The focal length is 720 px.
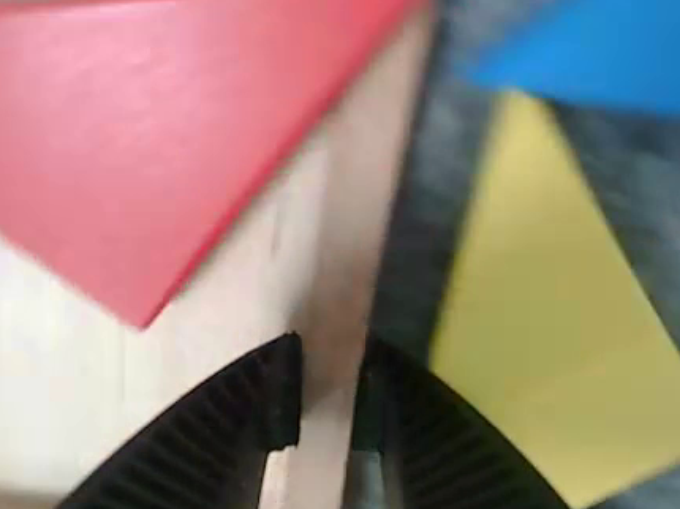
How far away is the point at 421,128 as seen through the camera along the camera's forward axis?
11.0 centimetres

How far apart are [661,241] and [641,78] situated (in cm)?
2.9

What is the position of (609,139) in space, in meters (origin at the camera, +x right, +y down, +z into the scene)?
(0.041, -0.017, 0.109)

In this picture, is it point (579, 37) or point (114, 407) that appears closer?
point (579, 37)

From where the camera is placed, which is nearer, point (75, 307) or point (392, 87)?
point (392, 87)

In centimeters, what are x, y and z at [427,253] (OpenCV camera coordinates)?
(1.4, 0.0, 11.6)

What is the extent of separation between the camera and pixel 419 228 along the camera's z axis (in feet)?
0.377

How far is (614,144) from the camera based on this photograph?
109mm

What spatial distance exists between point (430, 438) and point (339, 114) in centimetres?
4.8

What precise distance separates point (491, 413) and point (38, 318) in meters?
0.078

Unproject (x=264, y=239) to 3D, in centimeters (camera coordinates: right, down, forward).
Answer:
(-1.2, -0.2, 11.7)

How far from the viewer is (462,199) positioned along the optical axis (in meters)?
0.113

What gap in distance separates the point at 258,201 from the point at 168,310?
2.5cm

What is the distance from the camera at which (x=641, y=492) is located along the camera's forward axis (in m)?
0.129

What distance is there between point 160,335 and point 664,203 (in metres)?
0.085

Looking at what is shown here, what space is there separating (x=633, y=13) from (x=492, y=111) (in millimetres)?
23

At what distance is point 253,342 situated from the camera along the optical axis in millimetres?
124

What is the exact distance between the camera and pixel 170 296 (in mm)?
113

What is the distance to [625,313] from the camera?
0.358 ft

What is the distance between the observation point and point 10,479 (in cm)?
13.6
